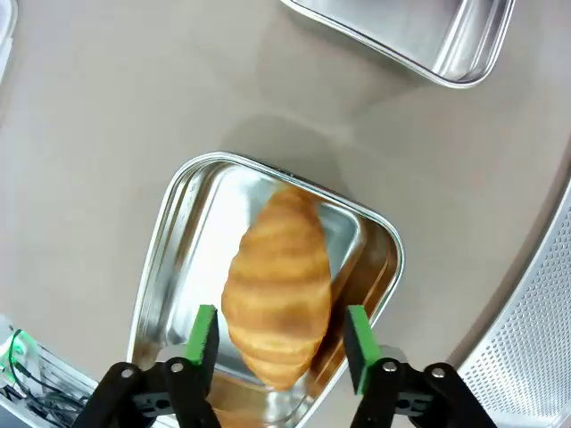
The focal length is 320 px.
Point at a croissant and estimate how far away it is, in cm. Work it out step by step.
Location: (278, 285)
Endpoints: (228, 271), (331, 301)
Apparent span = √((331 − 228)² + (301 − 271)²) = 107 px
Actual span ≈ 6.4 cm
Distance from the camera = focal length × actual span ÷ apparent span = 320 × 6.4 ÷ 107 = 19.1 cm
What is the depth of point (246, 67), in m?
0.183
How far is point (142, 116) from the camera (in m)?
0.192
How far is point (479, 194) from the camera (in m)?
0.201
